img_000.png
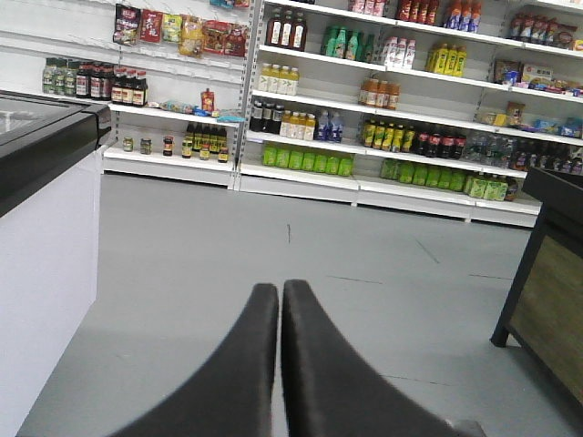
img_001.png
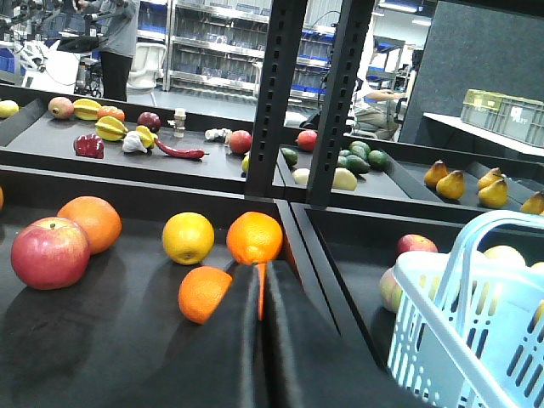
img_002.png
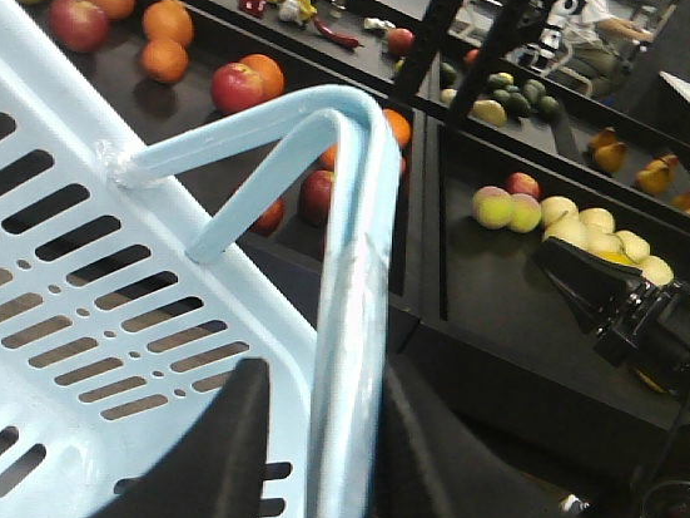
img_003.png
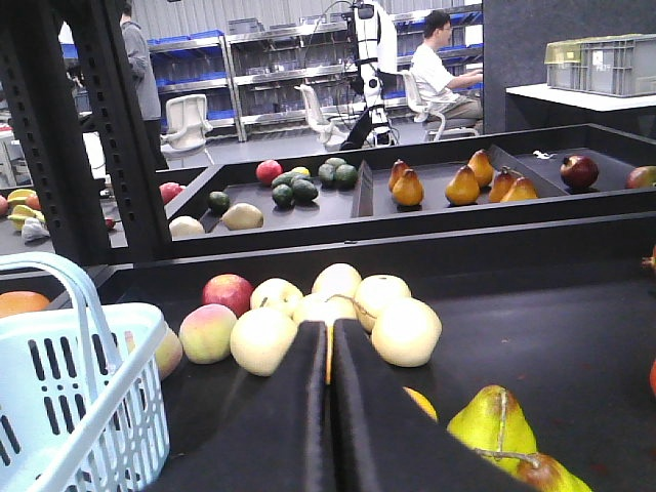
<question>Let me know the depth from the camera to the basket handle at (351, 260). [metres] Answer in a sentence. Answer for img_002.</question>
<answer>The basket handle at (351, 260) appears at a camera distance of 0.12 meters.</answer>
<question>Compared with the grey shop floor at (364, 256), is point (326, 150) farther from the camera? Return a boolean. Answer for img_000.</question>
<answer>True</answer>
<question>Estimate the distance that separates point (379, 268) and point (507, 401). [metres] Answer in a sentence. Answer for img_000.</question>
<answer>Measured point to point, point (379, 268) and point (507, 401) are 0.93 meters apart.</answer>
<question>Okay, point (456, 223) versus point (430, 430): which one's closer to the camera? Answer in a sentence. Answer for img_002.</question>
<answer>Measured from the camera, the closer of point (456, 223) and point (430, 430) is point (430, 430).</answer>
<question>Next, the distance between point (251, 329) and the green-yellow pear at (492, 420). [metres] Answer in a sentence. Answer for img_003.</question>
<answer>The distance from point (251, 329) to the green-yellow pear at (492, 420) is 0.30 meters.</answer>
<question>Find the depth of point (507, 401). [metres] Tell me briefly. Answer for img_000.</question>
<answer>Point (507, 401) appears at a camera distance of 1.55 meters.</answer>
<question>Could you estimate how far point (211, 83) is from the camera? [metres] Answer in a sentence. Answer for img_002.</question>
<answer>As far as I can tell, point (211, 83) is 1.06 meters from the camera.</answer>
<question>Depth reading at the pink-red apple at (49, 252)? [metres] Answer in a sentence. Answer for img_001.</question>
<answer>The camera is separated from the pink-red apple at (49, 252) by 0.53 meters.</answer>
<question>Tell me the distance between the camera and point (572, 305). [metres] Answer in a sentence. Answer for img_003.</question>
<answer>The distance between the camera and point (572, 305) comes out to 0.70 meters.</answer>
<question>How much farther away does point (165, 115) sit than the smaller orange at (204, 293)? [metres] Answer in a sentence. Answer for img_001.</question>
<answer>Compared with the smaller orange at (204, 293), point (165, 115) is farther from the lens by 1.00 meters.</answer>
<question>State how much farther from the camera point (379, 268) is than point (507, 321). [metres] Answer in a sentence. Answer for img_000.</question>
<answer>The offset in depth of point (379, 268) relative to point (507, 321) is 0.55 meters.</answer>
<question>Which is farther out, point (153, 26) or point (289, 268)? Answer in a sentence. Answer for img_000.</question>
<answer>Checking point (153, 26) against point (289, 268), the farther from the camera turns out to be point (153, 26).</answer>
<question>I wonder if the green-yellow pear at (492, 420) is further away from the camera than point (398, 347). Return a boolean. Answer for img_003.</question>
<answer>False</answer>
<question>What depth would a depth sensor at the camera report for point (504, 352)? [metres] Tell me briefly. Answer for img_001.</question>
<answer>Point (504, 352) appears at a camera distance of 0.53 meters.</answer>
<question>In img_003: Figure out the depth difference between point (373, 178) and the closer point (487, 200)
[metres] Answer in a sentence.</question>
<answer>The difference in camera distance, point (373, 178) minus point (487, 200), is 0.34 meters.</answer>
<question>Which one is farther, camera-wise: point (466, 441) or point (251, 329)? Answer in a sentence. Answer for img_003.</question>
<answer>Seen from the camera, of point (466, 441) and point (251, 329) the further one is point (251, 329).</answer>
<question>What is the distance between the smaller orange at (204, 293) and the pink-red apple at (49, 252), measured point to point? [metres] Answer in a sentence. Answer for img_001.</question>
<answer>As the crow flies, the smaller orange at (204, 293) to the pink-red apple at (49, 252) is 0.20 meters.</answer>
